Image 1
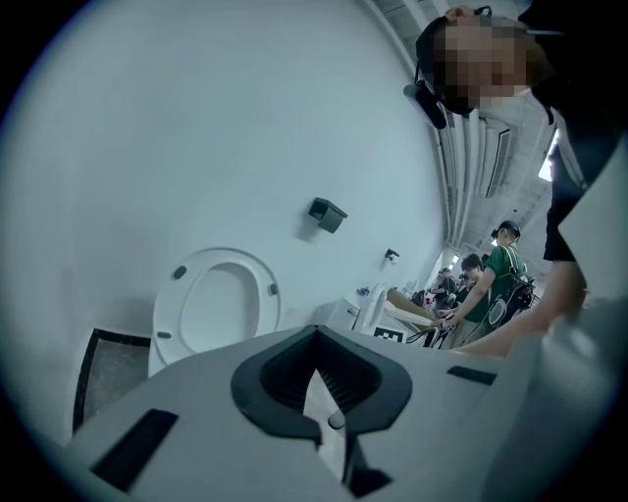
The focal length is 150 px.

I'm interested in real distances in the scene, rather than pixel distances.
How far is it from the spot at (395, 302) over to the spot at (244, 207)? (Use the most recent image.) 92.1 inches
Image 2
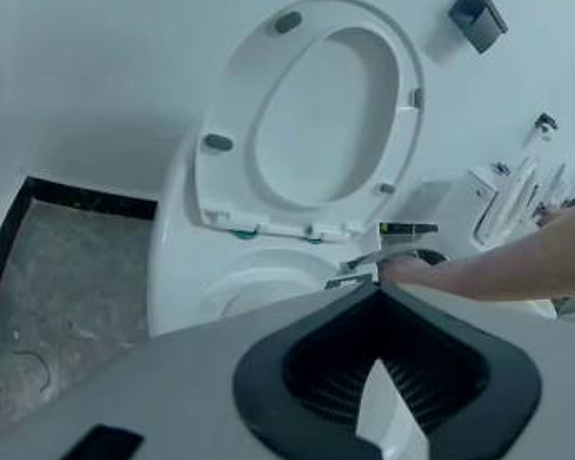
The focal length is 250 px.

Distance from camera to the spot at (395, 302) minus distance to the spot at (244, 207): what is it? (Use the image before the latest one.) 57.1 inches
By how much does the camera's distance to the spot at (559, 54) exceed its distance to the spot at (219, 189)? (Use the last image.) 6.7 inches
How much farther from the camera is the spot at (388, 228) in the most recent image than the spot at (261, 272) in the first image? 33.1 inches
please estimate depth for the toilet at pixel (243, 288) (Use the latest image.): 19.4 inches
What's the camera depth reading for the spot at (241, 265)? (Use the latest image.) 18.8 inches
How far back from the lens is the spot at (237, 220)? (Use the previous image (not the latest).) 23.4 inches
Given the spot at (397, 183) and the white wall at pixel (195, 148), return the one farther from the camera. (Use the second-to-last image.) the spot at (397, 183)
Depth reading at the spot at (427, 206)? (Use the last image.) 49.1 inches
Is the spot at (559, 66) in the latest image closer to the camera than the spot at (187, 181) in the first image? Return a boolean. false
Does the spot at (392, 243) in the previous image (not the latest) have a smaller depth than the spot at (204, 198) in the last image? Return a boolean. false
